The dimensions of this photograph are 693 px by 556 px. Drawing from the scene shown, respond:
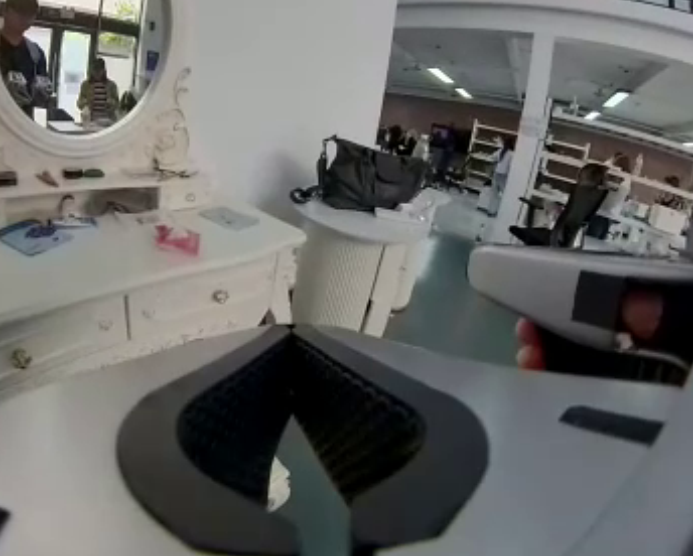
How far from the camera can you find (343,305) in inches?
44.82

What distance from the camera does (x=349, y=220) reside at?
1034 millimetres

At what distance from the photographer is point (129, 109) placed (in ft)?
1.930

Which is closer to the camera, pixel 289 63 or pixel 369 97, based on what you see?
pixel 289 63

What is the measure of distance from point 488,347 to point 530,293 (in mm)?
1950

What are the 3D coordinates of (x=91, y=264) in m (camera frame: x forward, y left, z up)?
(0.439, 0.450, -0.005)

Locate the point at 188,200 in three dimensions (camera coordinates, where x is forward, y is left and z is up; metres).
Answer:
(0.748, 0.437, 0.199)

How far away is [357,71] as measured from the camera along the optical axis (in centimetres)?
135.5

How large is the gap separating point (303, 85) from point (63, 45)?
0.907 m

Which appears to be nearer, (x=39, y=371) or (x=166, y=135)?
(x=39, y=371)

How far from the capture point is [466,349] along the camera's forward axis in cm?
179.6

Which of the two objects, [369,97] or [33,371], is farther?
[369,97]

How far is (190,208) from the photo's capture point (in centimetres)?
76.6

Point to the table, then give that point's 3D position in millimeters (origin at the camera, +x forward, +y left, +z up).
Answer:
(53, 287), at (361, 454, -49)

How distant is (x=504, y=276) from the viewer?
119mm

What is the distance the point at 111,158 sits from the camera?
596mm

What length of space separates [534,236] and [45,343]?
2.926 metres

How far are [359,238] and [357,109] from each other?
0.967 meters
